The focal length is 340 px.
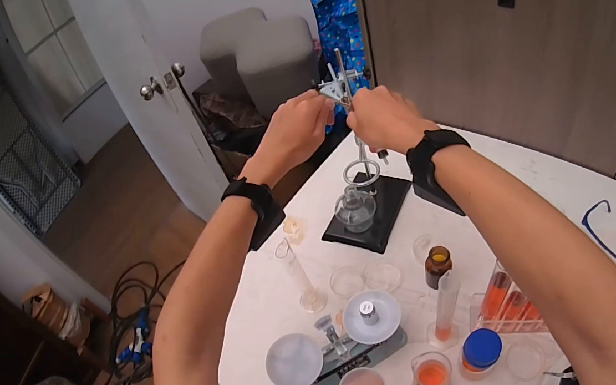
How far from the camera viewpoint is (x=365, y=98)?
0.375 metres

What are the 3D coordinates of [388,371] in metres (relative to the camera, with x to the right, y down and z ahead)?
(0.115, 0.270, 0.451)

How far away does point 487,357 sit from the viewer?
0.344m

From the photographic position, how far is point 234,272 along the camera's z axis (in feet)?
1.154

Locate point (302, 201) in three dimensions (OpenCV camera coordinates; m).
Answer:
(-0.013, 0.020, 0.774)

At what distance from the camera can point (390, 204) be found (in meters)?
0.670

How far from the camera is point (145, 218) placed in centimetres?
204.8

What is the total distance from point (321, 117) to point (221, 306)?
26.9cm

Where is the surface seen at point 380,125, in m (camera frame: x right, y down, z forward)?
(0.072, -0.070, 0.340)

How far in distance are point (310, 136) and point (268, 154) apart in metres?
0.061

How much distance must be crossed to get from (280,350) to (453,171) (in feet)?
1.081

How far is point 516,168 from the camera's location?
0.688m

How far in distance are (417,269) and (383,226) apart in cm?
11.6

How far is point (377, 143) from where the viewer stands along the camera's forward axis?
1.145ft

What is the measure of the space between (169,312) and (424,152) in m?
0.273

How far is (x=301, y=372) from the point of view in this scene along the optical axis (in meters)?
0.401

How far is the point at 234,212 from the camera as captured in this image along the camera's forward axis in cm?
36.4
